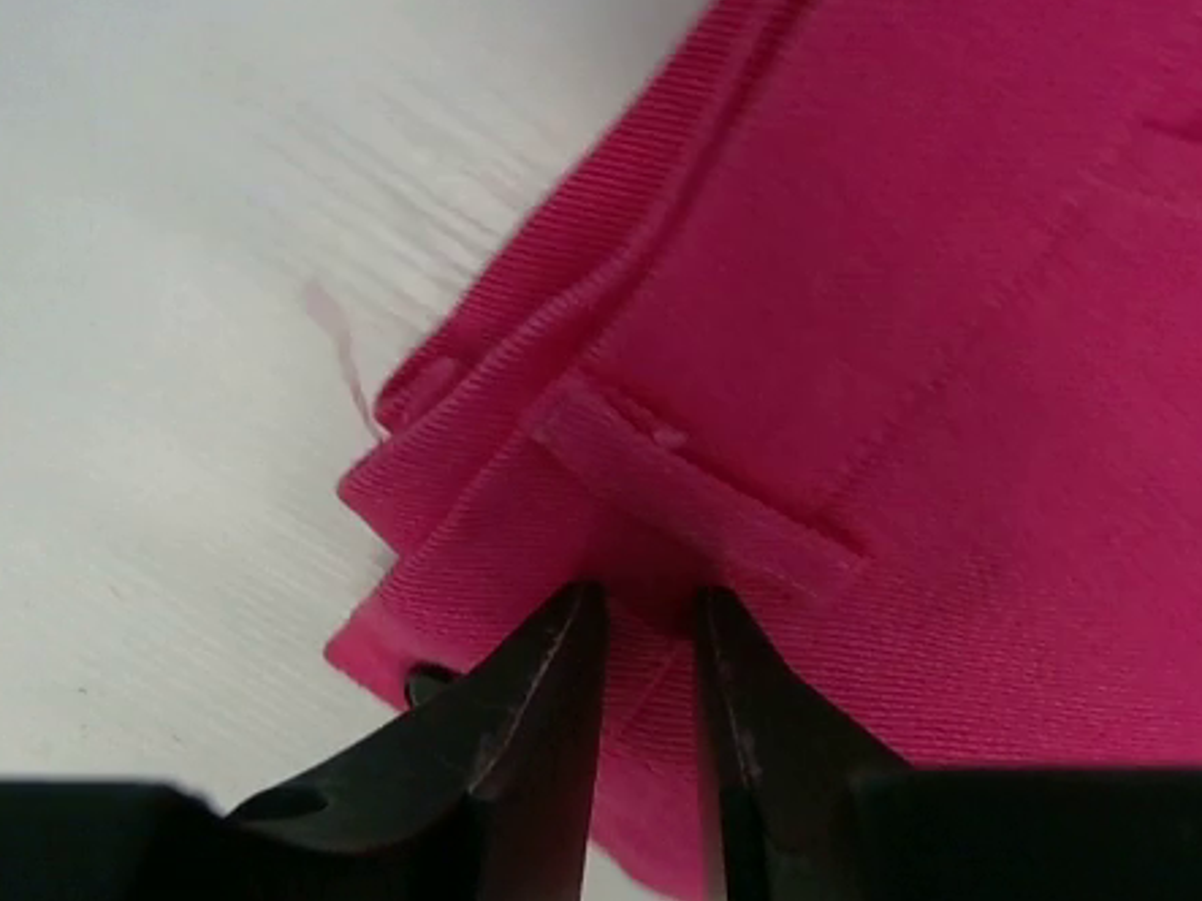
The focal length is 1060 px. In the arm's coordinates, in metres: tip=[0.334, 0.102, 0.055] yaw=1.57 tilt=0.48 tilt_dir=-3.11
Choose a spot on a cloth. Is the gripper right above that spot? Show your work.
Cloth: pixel (1051, 302)
Spot straight below the gripper: (655, 537)
Error right in the image ≈ 0.059 m
Error up in the image ≈ 0.038 m
Image right, in the arm's axes = (cos(yaw), sin(yaw)) = (cos(1.57), sin(1.57)) = (0.001, 1.000)
Image up, in the arm's axes = (-sin(yaw), cos(yaw)) = (-1.000, 0.001)
Move = error right × image right + error up × image up = 0.059 × (0.001, 1.000) + 0.038 × (-1.000, 0.001) = (-0.038, 0.059) m
Goal = tip + move = (0.334, 0.102) + (-0.038, 0.059) = (0.296, 0.161) m
Length of the move = √((-0.038)² + 0.059²) = 0.070 m
Lined up (within 0.02 m)? 0.070 ≥ 0.02, so no
